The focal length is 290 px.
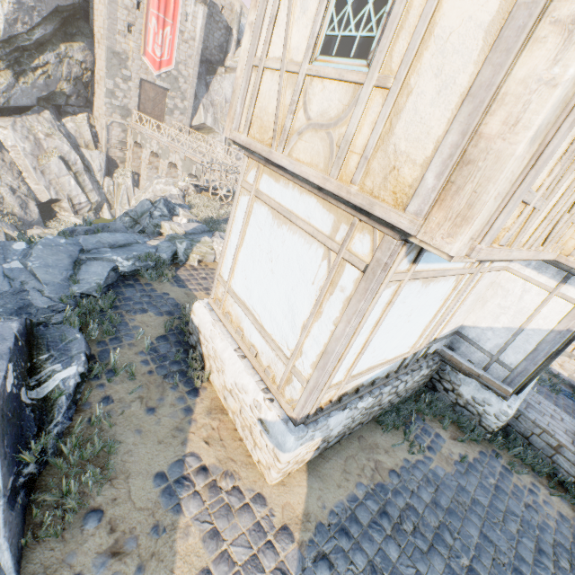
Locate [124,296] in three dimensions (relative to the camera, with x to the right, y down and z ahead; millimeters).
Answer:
(-3766, 218, 6641)

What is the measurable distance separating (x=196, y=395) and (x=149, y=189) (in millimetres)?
11550

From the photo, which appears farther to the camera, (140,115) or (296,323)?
(140,115)

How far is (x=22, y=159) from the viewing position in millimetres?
22328

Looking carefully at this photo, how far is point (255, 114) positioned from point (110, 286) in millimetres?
5222

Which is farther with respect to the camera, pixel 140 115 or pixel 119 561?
pixel 140 115

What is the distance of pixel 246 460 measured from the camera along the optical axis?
173 inches

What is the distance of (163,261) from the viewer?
8117 millimetres

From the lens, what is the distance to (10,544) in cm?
271

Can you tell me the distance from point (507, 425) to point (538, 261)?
3978 mm

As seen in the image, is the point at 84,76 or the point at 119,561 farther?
the point at 84,76

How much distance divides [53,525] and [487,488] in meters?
6.83

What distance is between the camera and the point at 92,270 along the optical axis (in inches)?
262

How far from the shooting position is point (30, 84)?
21.8 meters

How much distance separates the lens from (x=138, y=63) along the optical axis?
2638 centimetres

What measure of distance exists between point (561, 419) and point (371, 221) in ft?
26.2

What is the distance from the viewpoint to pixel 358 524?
4.15 metres

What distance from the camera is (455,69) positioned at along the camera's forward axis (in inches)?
83.5

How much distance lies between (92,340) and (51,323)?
713mm

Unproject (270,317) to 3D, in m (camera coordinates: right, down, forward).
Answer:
(-0.25, 0.46, 4.35)

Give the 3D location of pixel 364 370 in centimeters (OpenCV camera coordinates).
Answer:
(118, 128, 442)

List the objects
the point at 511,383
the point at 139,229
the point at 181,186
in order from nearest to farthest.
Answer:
the point at 511,383 → the point at 139,229 → the point at 181,186

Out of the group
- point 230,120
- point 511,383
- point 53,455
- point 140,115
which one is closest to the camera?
point 53,455
